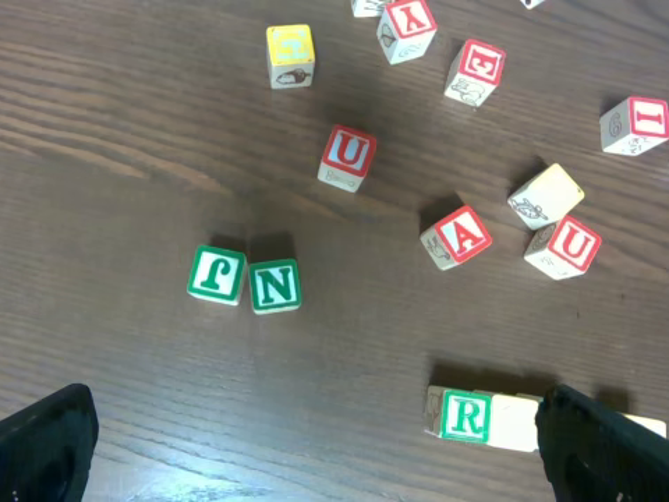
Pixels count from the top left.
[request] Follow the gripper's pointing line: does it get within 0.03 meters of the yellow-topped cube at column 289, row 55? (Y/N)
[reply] N
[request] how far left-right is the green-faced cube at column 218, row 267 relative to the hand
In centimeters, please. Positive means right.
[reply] -5.6
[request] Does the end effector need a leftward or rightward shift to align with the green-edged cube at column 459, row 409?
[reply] right
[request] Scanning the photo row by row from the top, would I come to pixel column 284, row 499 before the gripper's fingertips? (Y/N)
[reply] N
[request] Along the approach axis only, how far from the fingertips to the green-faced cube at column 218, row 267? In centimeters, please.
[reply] 17.0
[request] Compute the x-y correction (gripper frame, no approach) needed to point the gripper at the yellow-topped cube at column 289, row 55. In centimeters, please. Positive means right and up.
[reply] [-1.5, 5.7]
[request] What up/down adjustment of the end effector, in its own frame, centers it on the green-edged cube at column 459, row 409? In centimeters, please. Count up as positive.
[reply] -13.1
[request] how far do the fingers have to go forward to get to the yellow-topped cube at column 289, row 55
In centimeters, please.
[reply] 26.2
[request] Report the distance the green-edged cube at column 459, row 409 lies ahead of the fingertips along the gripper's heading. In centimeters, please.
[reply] 13.0
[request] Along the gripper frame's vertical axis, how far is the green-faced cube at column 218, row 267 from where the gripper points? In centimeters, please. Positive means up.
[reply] -5.6
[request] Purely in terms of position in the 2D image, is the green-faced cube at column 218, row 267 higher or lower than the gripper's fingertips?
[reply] higher
